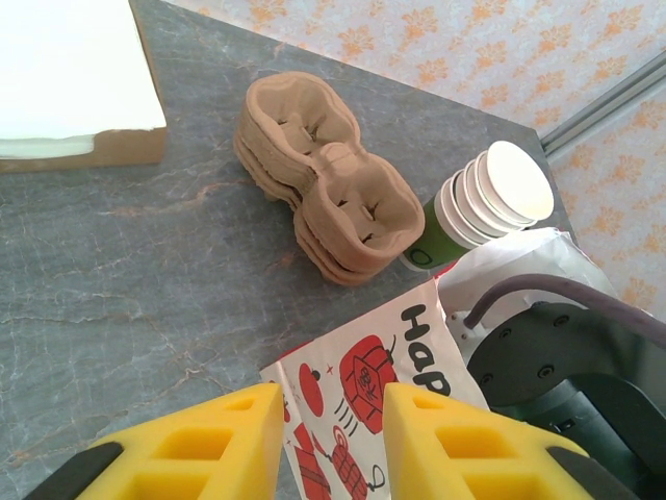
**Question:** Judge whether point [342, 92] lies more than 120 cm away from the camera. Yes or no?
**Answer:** No.

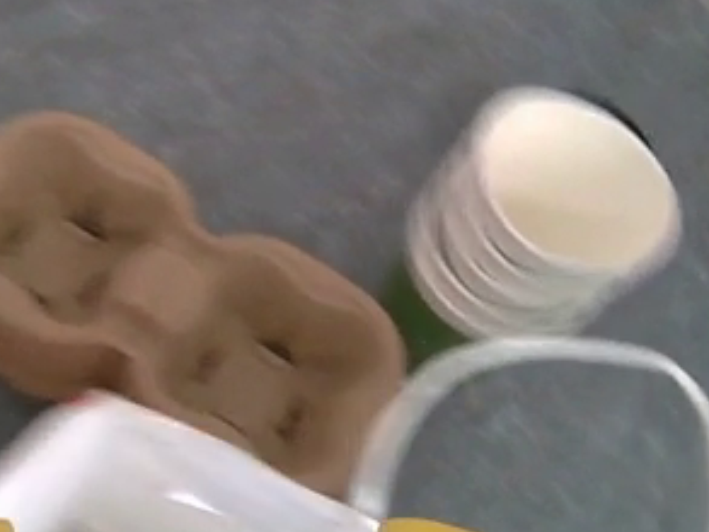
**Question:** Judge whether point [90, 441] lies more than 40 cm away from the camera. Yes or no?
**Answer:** No.

